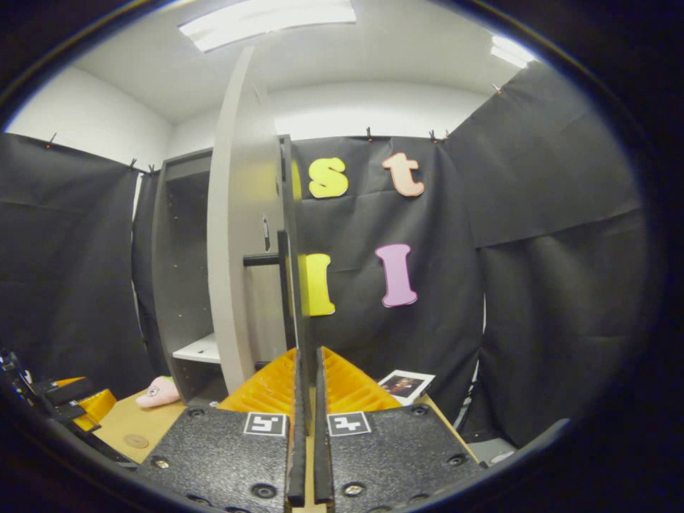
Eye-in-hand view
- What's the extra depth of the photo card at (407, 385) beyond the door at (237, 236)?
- I'd say 44.8 centimetres.
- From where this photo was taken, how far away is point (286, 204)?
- Depth: 46.7 centimetres.
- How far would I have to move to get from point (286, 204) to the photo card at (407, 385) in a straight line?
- ~67.5 centimetres
